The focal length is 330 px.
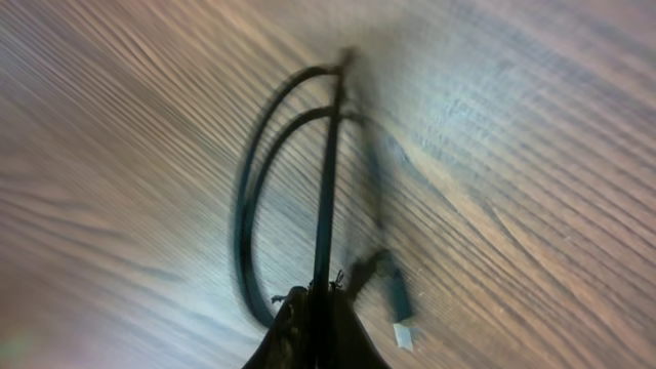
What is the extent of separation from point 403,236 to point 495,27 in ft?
0.389

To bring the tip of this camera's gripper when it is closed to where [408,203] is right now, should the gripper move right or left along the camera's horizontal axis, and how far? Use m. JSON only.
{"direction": "right", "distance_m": 0.047}

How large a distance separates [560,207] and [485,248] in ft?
0.146

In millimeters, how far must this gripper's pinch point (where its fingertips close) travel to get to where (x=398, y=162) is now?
108

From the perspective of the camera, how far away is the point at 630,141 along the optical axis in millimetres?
167

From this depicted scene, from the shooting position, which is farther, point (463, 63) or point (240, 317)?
point (240, 317)

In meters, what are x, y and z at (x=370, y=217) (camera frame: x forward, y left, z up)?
(0.193, -0.026, -0.020)

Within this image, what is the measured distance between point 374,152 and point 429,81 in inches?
1.83

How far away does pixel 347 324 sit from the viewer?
6.9 cm

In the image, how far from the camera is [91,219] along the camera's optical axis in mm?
217

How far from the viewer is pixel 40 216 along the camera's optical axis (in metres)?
0.221

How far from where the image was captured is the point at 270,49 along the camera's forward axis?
17.8 centimetres

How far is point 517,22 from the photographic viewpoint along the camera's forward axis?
161 millimetres

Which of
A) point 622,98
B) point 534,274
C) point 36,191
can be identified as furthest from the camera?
point 36,191

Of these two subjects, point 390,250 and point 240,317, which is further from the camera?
point 240,317

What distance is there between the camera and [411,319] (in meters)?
0.205

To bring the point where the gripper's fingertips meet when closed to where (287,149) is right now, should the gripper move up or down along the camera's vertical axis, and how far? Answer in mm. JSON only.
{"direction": "up", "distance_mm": 54}

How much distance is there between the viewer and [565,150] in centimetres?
17.2

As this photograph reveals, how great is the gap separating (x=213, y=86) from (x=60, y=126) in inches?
4.10

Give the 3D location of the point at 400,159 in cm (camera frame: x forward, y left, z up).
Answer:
(18.3, -4.1, 1.3)

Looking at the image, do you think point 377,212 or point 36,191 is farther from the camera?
point 36,191

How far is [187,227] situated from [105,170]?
6.2 cm

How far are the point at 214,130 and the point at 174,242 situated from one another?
0.258ft

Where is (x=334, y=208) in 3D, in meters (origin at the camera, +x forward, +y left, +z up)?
(0.194, -0.006, -0.015)

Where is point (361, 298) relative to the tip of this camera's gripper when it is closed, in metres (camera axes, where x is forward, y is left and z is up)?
(0.111, -0.023, -0.037)

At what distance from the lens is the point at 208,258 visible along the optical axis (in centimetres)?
21.3

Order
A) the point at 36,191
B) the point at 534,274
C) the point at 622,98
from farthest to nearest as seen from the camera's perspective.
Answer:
the point at 36,191
the point at 534,274
the point at 622,98
